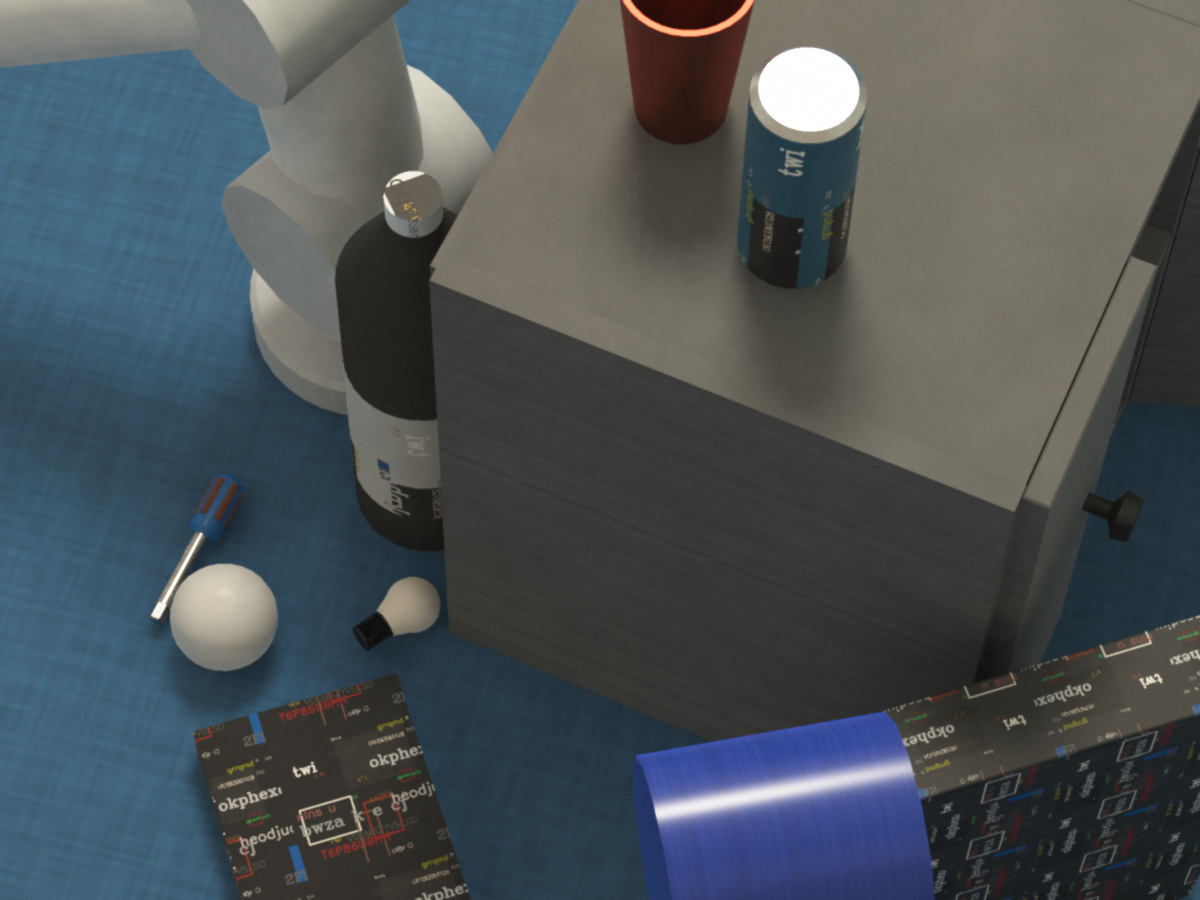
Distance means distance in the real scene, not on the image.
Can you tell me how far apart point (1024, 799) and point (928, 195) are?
30.1cm

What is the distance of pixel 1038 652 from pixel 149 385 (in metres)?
0.550

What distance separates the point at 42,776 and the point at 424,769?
0.217 metres

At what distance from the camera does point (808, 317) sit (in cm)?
172.6

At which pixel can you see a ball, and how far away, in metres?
[223,617], 2.009 metres

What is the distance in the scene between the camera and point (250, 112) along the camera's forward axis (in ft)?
7.353

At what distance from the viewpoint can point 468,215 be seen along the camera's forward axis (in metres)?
1.752

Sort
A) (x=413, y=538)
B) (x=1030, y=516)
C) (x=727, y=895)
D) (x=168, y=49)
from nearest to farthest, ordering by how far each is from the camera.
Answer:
(x=727, y=895) < (x=1030, y=516) < (x=168, y=49) < (x=413, y=538)

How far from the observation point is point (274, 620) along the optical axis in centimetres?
203.2

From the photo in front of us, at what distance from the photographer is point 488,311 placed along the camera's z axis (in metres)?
1.733

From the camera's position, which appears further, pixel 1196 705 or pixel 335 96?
pixel 335 96

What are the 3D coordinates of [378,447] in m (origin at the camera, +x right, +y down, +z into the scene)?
(-0.123, -0.001, 2.001)

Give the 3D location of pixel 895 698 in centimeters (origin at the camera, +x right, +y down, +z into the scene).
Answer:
(15.5, 13.0, 189.3)

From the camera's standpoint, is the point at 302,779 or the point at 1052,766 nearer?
the point at 1052,766

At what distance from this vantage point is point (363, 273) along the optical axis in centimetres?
188.4

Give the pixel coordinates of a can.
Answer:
(800, 166)

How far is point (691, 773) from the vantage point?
1572 millimetres

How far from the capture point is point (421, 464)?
200.3cm

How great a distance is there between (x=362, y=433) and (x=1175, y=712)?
1.638 feet
